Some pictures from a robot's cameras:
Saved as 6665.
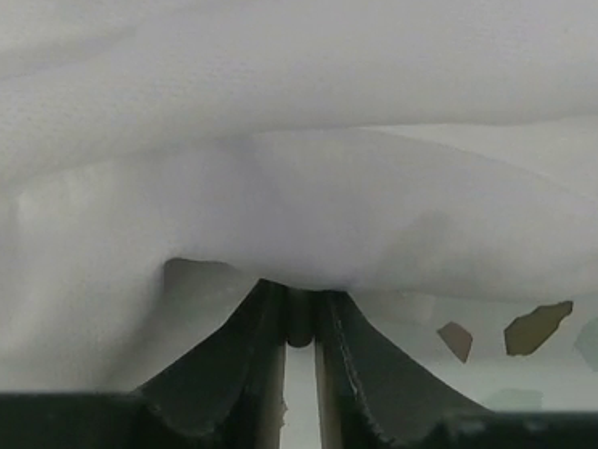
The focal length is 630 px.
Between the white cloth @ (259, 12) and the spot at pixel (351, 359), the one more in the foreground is the spot at pixel (351, 359).
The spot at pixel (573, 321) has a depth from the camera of 0.157 m.
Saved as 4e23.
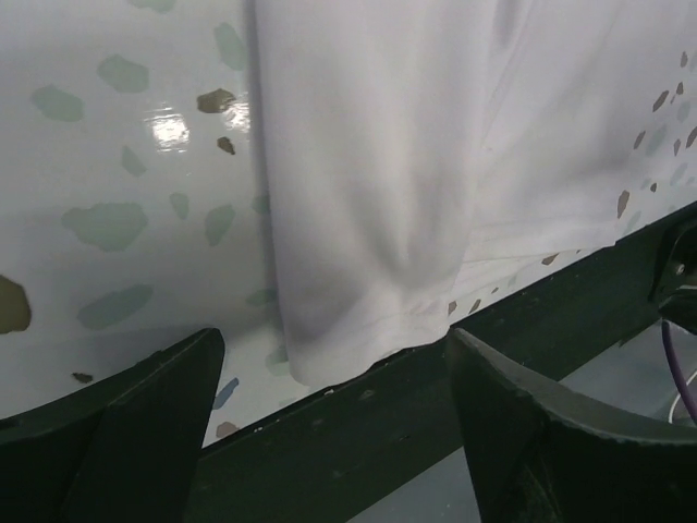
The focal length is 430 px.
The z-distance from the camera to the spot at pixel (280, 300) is 0.159 m.
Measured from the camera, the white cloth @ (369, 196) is 0.158 m away.
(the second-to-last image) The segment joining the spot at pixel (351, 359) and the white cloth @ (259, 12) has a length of 0.070 m.
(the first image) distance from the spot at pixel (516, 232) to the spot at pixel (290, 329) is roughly 0.058 m
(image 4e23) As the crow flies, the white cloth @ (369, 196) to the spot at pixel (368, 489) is 0.181 m.
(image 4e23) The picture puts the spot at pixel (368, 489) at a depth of 0.247 m.
